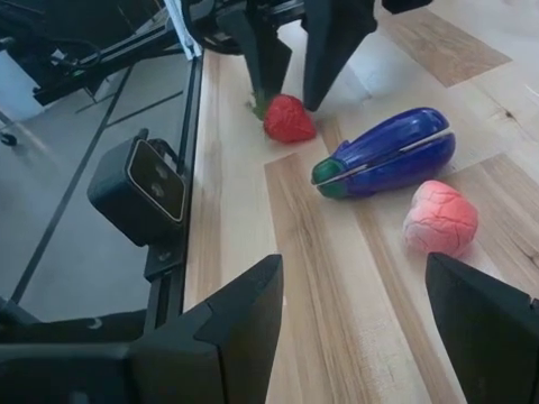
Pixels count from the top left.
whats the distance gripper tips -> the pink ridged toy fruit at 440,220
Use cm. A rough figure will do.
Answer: 5 centimeters
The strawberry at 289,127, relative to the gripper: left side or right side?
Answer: left
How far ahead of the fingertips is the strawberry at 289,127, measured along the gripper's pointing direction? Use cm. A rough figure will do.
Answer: 15 centimeters
